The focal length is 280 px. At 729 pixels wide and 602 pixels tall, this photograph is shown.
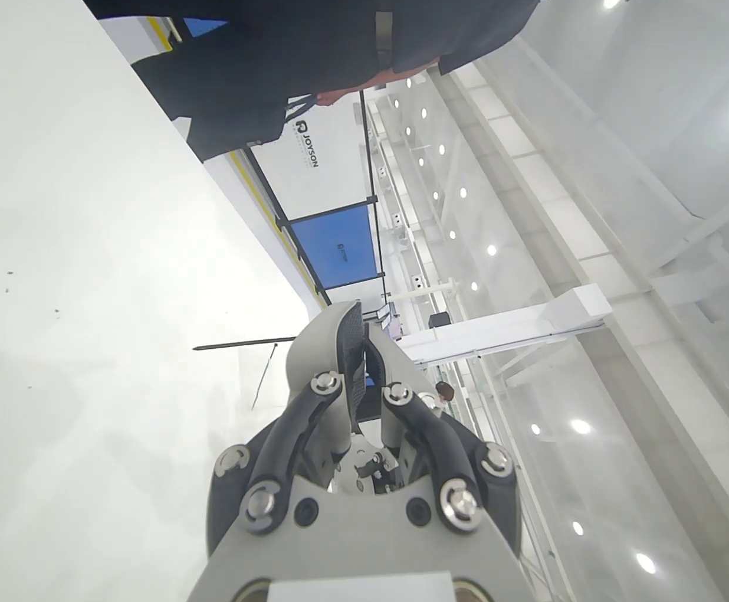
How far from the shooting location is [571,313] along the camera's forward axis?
2250 mm

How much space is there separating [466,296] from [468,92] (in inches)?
107.15

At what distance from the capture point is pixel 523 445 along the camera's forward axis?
3.626m

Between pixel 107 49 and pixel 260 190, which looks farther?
pixel 260 190

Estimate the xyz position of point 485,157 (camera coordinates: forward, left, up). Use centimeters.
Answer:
(360.1, -155.1, 183.6)

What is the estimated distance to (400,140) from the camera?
5535 mm

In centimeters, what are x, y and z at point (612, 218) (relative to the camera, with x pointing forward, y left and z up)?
(231.5, -209.6, 70.0)

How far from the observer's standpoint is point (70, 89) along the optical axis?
0.212 metres

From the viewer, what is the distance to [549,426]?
3117 millimetres

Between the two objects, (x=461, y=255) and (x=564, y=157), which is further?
(x=461, y=255)

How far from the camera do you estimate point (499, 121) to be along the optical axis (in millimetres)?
3305

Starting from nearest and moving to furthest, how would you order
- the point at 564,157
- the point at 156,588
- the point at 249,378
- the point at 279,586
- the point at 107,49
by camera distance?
1. the point at 279,586
2. the point at 156,588
3. the point at 107,49
4. the point at 249,378
5. the point at 564,157

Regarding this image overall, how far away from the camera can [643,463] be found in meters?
2.072

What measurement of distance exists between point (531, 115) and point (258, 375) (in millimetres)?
3903

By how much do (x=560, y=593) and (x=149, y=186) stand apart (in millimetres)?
5475

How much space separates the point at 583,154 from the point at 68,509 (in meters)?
3.530

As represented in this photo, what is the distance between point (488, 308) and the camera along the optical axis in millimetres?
3833
